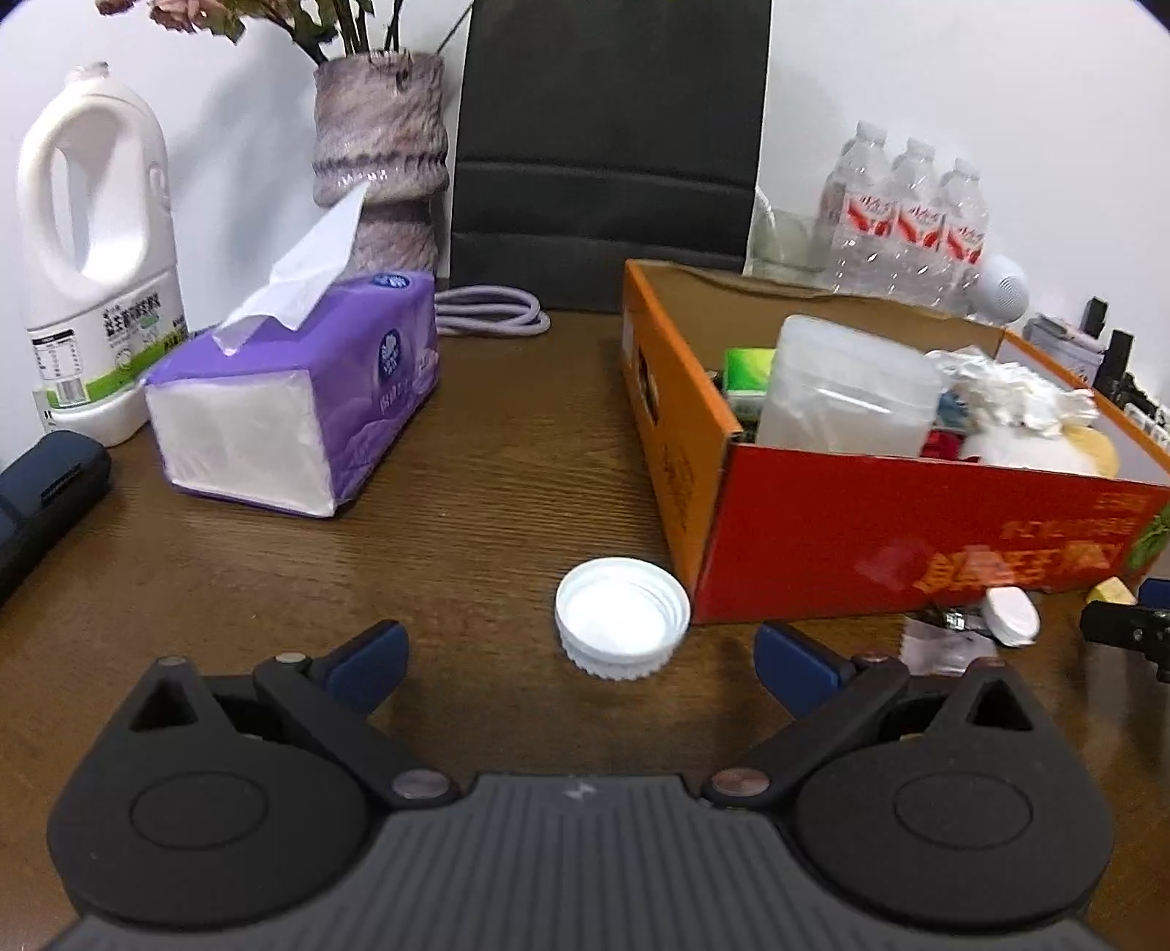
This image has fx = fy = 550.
[request] Sweeping sideways from the photo's centre, which direction gets you to the purple tissue pack before you hit the edge, right or left?
[reply] left
[request] With x increasing to the right across the image, is the x-coordinate of the purple tissue pack less than that of the white bottle cap at (623, 615)?
[reply] yes
[request] If someone named the wrong side of the white bottle cap at (623, 615) for the vase from the camera's view, which side would a correction say: left or right?
[reply] left
[request] If the white bottle cap at (623, 615) and the vase were towed in a line straight toward the camera, would the vase be in front?
[reply] no
[request] If the arm drove the camera straight at either of the white bottle cap at (623, 615) or the vase at the same speed, which would leave more time to stop before impact?
[reply] the vase
[request] In OpenGL-style texture coordinates with v = 0 at the bottom of the image, which has the smaller v, the white bottle cap at (623, 615) or the vase?
[reply] the white bottle cap
